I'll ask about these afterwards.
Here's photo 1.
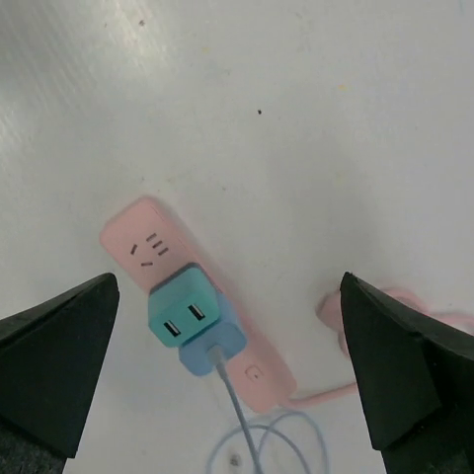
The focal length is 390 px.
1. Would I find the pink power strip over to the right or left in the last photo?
left
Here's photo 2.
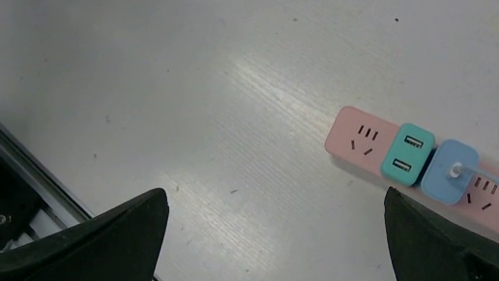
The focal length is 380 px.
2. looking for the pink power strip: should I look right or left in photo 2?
right
